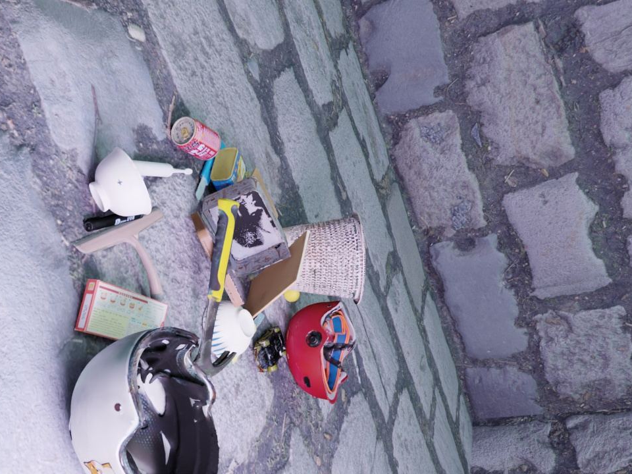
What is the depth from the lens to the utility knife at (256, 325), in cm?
129.2
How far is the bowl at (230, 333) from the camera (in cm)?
119.2
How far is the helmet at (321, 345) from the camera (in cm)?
144.7
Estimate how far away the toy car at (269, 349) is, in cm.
135.2
